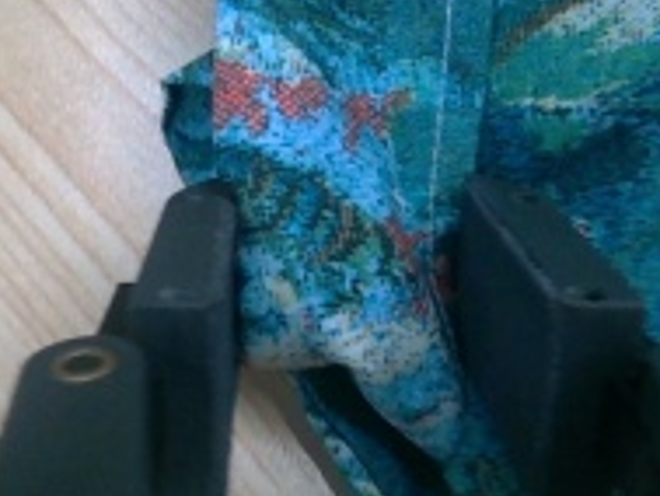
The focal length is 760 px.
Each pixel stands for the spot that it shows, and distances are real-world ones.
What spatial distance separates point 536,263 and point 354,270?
0.063ft

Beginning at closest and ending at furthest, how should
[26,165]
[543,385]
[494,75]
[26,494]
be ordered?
[26,494]
[543,385]
[494,75]
[26,165]

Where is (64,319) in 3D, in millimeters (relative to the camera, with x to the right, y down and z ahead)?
(-39, 11, 110)

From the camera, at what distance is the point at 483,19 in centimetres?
11.2

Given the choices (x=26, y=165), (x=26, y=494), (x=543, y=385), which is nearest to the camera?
(x=26, y=494)

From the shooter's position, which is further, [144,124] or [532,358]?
[144,124]

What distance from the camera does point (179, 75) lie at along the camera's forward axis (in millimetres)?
101

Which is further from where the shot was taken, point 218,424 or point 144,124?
point 144,124

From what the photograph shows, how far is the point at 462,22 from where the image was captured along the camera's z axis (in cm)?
10.8

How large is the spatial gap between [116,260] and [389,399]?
0.05 metres

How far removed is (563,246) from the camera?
0.08 metres

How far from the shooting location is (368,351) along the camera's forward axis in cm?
8.4

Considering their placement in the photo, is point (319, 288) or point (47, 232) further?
point (47, 232)

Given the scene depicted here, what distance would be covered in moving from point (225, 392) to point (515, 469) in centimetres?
3.1

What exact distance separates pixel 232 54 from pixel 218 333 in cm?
3.7

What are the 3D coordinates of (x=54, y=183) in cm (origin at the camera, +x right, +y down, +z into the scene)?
(-4.5, -1.0, 11.9)

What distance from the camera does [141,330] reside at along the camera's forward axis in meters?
0.07

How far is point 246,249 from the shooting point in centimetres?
8.6

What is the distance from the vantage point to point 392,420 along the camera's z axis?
0.288 feet

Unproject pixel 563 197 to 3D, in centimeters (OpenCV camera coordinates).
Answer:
(3.1, -0.7, 10.2)

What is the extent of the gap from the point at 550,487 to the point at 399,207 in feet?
0.11

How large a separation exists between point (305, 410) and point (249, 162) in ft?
0.10

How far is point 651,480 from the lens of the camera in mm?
71
